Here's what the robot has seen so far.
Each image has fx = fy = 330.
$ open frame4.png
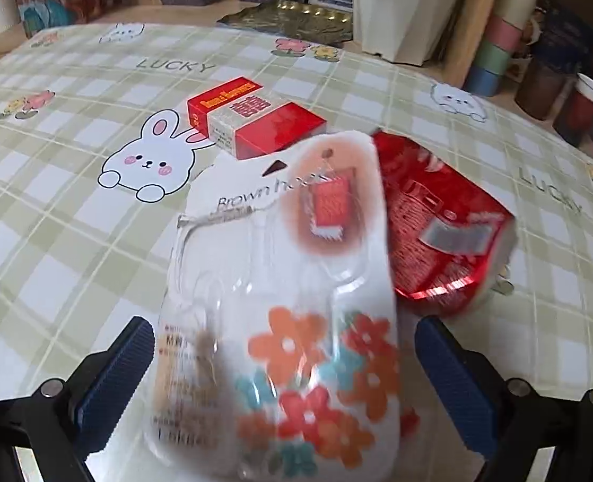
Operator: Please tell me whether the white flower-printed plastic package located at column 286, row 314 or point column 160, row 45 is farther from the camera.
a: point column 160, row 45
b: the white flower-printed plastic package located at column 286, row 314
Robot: a
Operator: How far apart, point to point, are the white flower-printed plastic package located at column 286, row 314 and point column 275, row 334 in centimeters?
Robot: 0.9 cm
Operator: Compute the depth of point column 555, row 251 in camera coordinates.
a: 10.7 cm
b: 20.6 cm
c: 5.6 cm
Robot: b
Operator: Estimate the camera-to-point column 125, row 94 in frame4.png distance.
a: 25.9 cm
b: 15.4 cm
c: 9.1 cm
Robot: a
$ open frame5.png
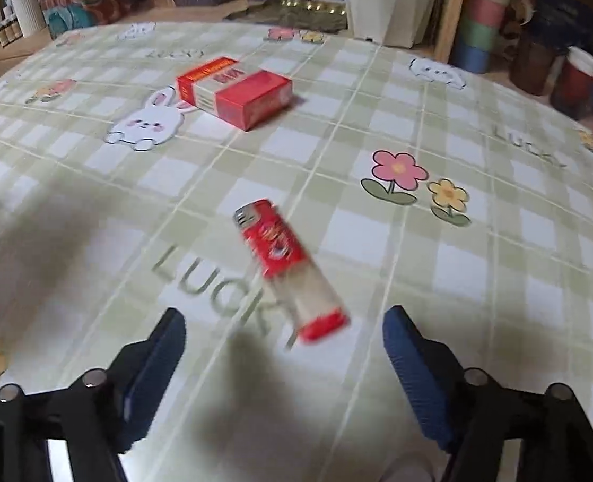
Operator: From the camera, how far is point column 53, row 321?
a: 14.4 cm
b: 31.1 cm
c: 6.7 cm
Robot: a
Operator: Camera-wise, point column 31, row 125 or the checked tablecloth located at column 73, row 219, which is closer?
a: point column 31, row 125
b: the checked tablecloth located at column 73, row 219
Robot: b
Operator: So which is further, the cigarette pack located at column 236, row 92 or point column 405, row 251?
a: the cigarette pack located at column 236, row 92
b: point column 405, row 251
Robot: a
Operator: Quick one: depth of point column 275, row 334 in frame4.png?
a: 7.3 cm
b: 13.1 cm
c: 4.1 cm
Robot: b
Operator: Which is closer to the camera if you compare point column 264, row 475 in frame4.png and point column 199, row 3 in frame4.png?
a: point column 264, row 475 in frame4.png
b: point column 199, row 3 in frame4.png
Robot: a
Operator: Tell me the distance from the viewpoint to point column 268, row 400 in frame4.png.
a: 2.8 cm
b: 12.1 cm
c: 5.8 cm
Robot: b
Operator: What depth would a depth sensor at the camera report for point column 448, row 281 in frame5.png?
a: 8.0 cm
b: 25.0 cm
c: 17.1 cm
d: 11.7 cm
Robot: c
